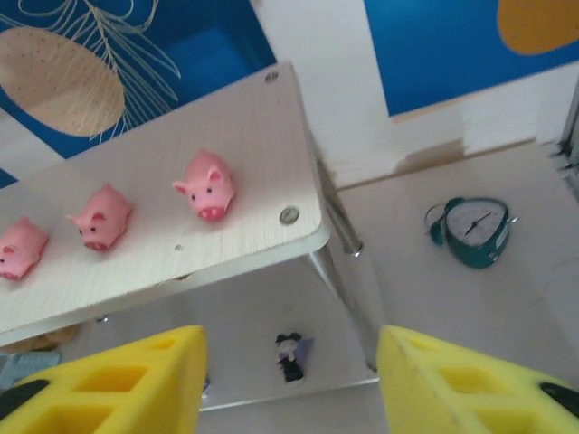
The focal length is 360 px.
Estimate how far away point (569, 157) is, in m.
0.552
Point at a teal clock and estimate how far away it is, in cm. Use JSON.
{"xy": [473, 225], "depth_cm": 47.9}
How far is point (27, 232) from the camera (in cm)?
28.3
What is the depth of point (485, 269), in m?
0.487
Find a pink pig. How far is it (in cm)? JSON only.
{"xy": [103, 221], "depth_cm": 24.8}
